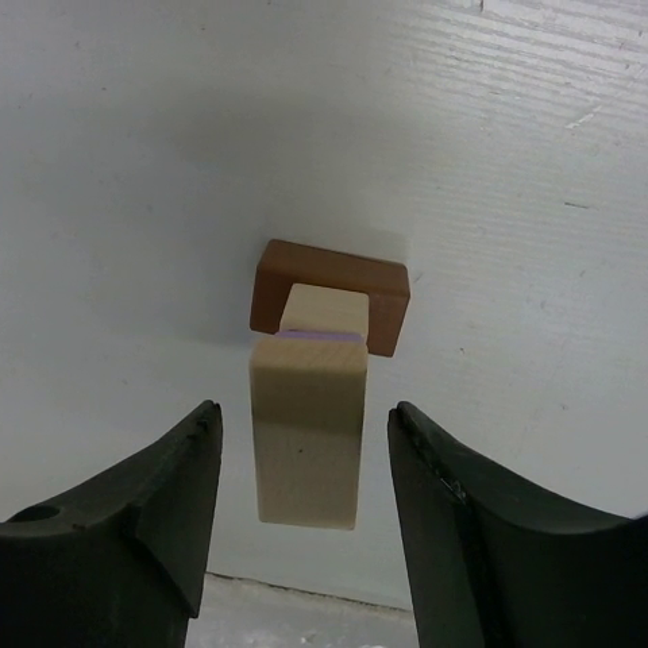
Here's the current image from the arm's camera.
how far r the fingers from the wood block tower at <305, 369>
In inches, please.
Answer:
0.7in
